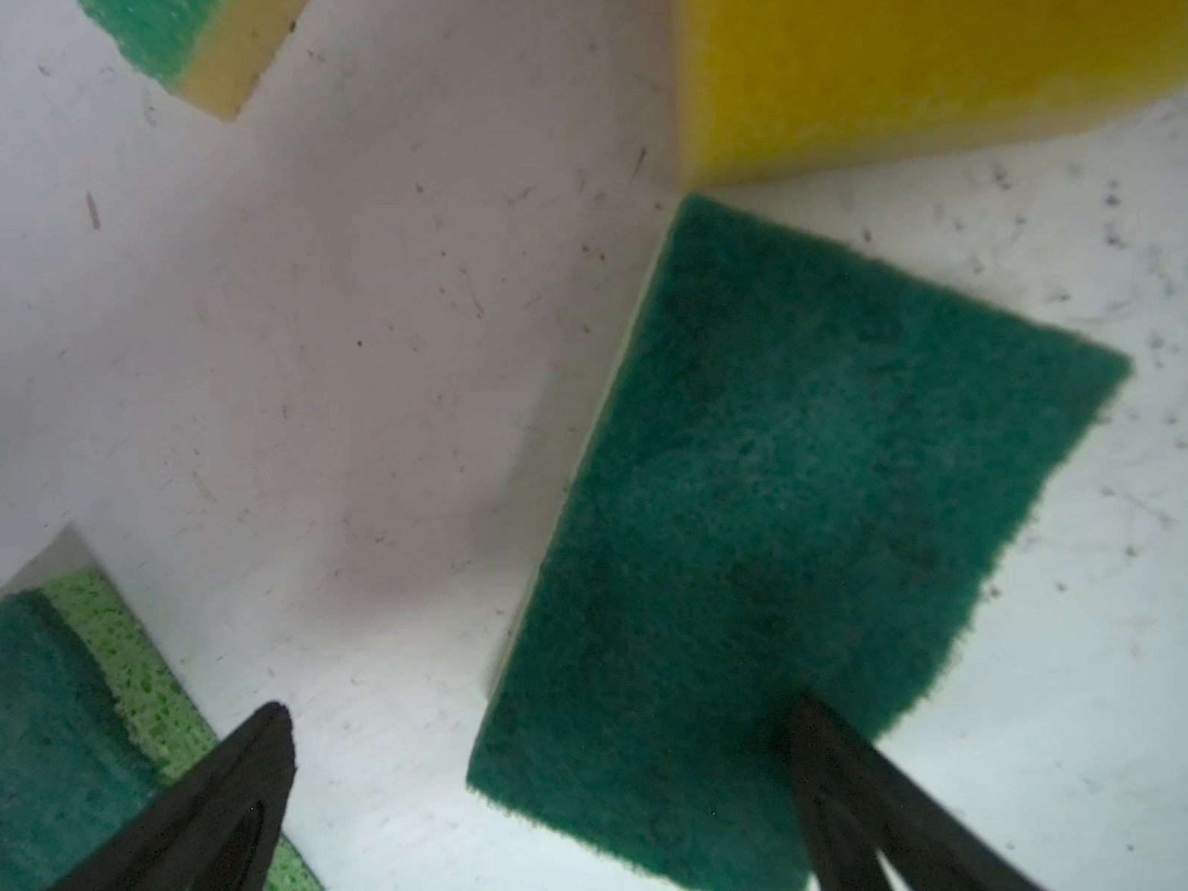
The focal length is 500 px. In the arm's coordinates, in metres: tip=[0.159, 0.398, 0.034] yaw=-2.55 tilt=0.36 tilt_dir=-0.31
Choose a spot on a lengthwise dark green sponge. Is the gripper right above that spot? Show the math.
Lengthwise dark green sponge: at (5, 733)
Going straight down, the gripper lands at: (542, 701)
Gap right in the picture ≈ -0.145 m
Gap up in the picture ≈ -0.030 m
Picture right, in the arm's axes = (cos(yaw), sin(yaw)) = (cos(-2.55), sin(-2.55)) = (-0.830, -0.558)
Picture up, in the arm's axes = (-sin(yaw), cos(yaw)) = (0.558, -0.830)
Move = gap right × picture right + gap up × picture up = -0.145 × (-0.830, -0.558) + (-0.030) × (0.558, -0.830) = (0.104, 0.106) m
Target = tip + move = (0.159, 0.398) + (0.104, 0.106) = (0.263, 0.504) m
Length of the move = √(0.104² + 0.106²) = 0.148 m
Lined up (within 0.02 m)? 0.148 ≥ 0.02, so no
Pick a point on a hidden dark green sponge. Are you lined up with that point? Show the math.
Hidden dark green sponge: at (792, 525)
Going straight down, the gripper lands at: (542, 701)
Gap right in the picture ≈ 0.044 m
Gap up in the picture ≈ 0.037 m
Picture right, in the arm's axes = (cos(yaw), sin(yaw)) = (cos(-2.55), sin(-2.55)) = (-0.830, -0.558)
Picture up, in the arm's axes = (-sin(yaw), cos(yaw)) = (0.558, -0.830)
Move = gap right × picture right + gap up × picture up = 0.044 × (-0.830, -0.558) + 0.037 × (0.558, -0.830) = (-0.016, -0.055) m
Target = tip + move = (0.159, 0.398) + (-0.016, -0.055) = (0.143, 0.343) m
Length of the move = √((-0.016)² + (-0.055)²) = 0.057 m
Lined up (within 0.02 m)? 0.057 ≥ 0.02, so no
